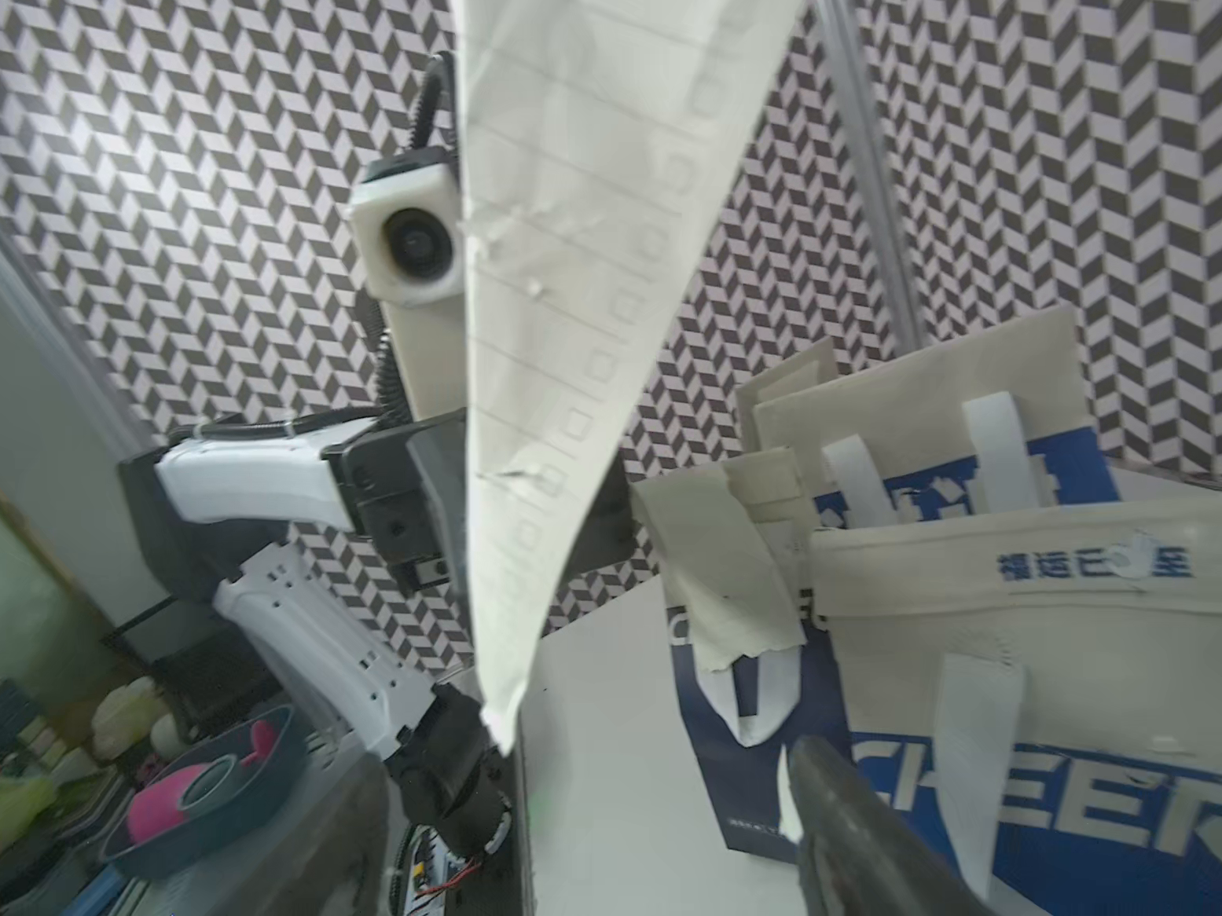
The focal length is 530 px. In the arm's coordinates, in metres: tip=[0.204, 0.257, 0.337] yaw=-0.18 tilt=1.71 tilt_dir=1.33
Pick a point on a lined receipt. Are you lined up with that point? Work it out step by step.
Lined receipt: at (614, 69)
Going straight down, the gripper lands at: (576, 766)
Offset right in the picture ≈ 0.043 m
Offset up in the picture ≈ 0.006 m
Picture right, in the arm's axes = (cos(yaw), sin(yaw)) = (cos(-0.18), sin(-0.18)) = (0.984, -0.179)
Picture up, in the arm's axes = (-sin(yaw), cos(yaw)) = (0.179, 0.984)
Move = offset right × picture right + offset up × picture up = 0.043 × (0.984, -0.179) + 0.006 × (0.179, 0.984) = (0.043, -0.002) m
Goal = tip + move = (0.204, 0.257) + (0.043, -0.002) = (0.247, 0.255) m
Distance to move = √(0.043² + (-0.002)²) = 0.043 m
Lined up (within 0.02 m)? 0.043 ≥ 0.02, so no
